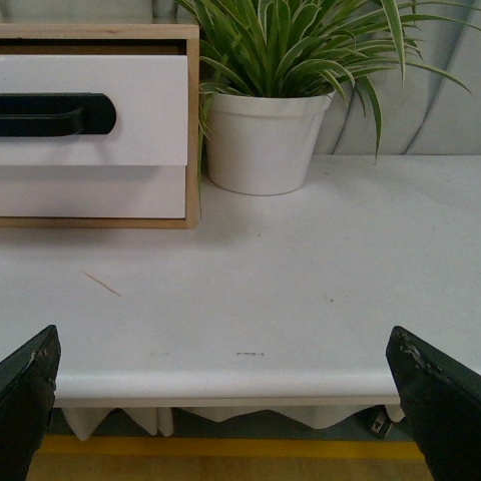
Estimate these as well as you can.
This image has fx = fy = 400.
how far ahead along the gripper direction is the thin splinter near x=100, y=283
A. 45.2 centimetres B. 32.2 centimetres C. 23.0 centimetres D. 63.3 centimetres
C
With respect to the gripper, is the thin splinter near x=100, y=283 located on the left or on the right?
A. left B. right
A
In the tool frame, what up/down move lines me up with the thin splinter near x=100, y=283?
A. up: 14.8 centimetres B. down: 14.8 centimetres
B
